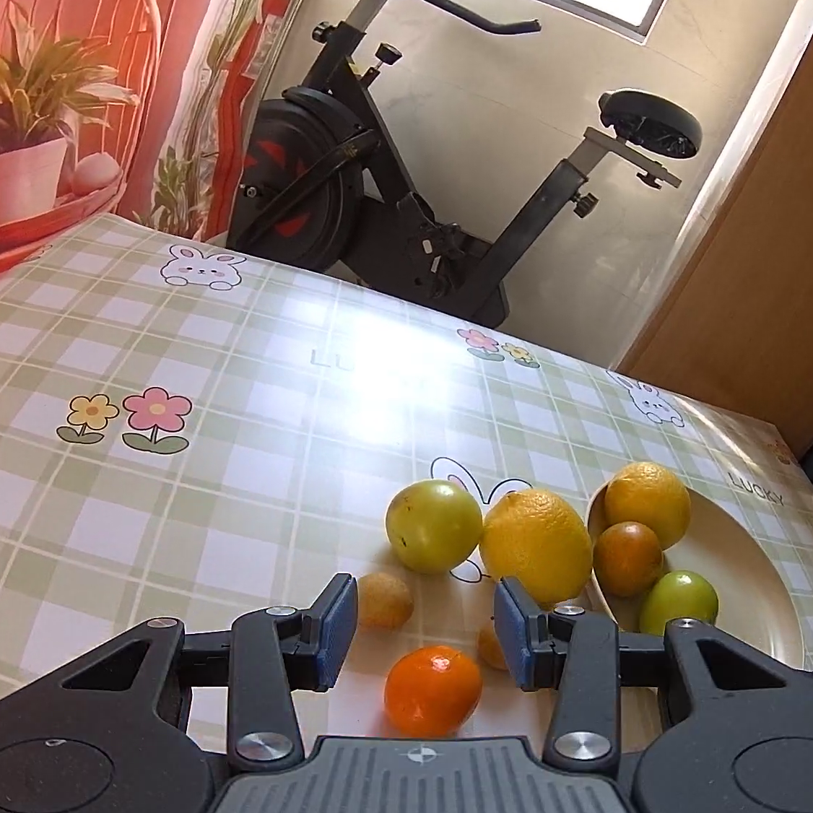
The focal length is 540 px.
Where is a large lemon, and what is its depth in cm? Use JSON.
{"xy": [536, 540], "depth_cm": 24.9}
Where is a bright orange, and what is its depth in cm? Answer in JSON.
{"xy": [435, 684], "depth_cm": 19.6}
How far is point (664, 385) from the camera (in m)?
0.724
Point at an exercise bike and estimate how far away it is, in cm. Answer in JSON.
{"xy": [303, 208], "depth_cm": 112.3}
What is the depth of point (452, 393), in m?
0.405
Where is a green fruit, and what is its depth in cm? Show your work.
Pixel: (432, 518)
Edges: (385, 526), (481, 526)
Span in the image = 481 − 385 = 96 px
Actual span ≈ 4.7 cm
Depth = focal length × actual span ÷ span in the image = 540 × 4.7 ÷ 96 = 26.4 cm
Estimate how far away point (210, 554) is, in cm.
23.5
